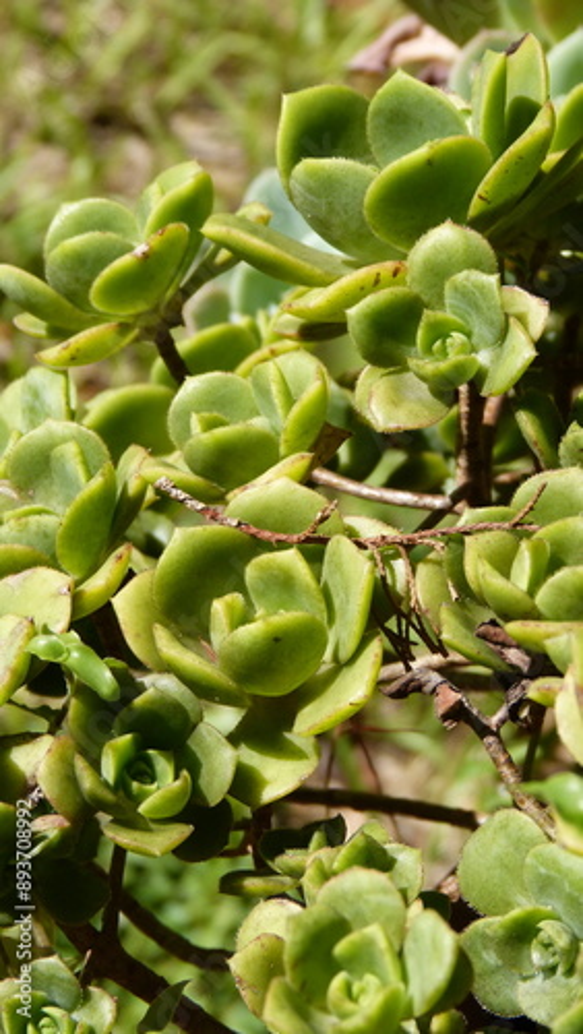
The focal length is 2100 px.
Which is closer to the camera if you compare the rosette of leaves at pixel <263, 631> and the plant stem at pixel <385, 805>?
the rosette of leaves
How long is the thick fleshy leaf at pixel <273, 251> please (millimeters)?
41 mm
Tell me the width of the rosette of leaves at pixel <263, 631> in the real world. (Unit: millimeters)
75 mm
